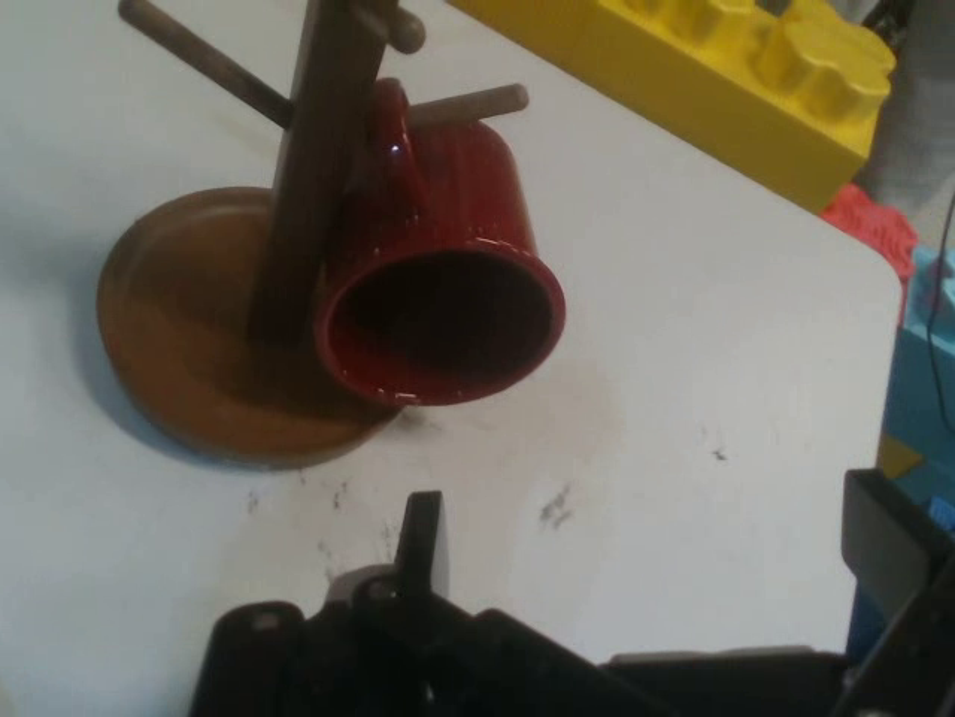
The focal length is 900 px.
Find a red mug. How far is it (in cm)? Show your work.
Position in the image: (439, 309)
Endpoints: (411, 404), (491, 130)
Size in pixels = √((491 − 411)² + (404 − 130)²) = 285 px
True size ≈ 11.8 cm
Distance from the camera = focal length × true size ÷ size in pixels = 900 × 11.8 ÷ 285 = 37.3 cm
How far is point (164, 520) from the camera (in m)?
0.351
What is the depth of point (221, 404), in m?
0.376
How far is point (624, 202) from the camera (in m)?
0.552
